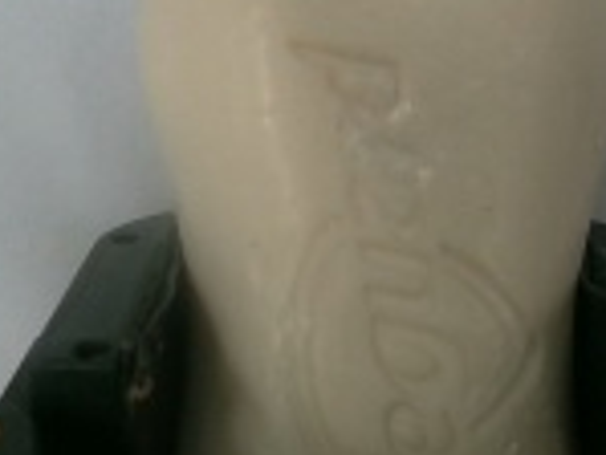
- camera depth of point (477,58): 2.8 in.
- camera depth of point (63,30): 4.4 in.
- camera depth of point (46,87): 4.4 in.
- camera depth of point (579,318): 3.4 in.
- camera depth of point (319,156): 2.8 in.
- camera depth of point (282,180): 2.8 in.
